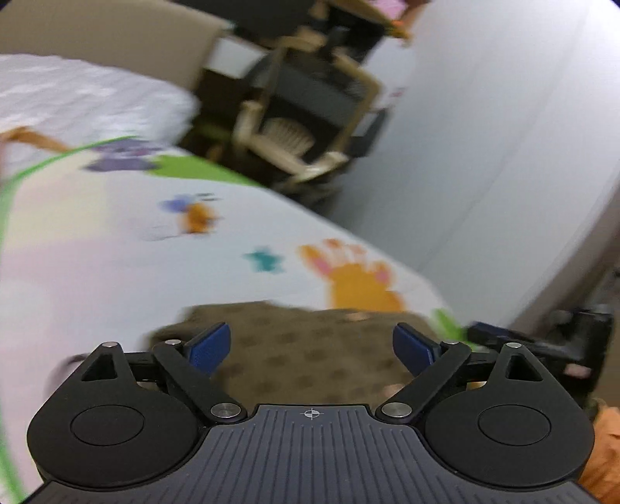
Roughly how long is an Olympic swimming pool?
50 metres
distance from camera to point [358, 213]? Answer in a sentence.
The photo places point [358, 213] at a depth of 1.367 m.
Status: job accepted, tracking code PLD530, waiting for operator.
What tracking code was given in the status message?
PLD530
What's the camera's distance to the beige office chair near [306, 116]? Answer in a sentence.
The beige office chair near [306, 116] has a depth from the camera of 1.090 m.
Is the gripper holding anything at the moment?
It doesn't appear to be holding anything, though a blurry brown item lies just beyond its fingers.
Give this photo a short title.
Gripper above a colourful play mat
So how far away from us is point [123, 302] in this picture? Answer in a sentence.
In camera coordinates, point [123, 302] has a depth of 0.196 m.
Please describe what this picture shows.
A black gripper with blue pads is in front of a blurry brown item on a pale mat with colourful cartoon prints, with a chair, a bed-like piece of furniture and a pale wall behind.
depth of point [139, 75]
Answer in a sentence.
The depth of point [139, 75] is 0.765 m.
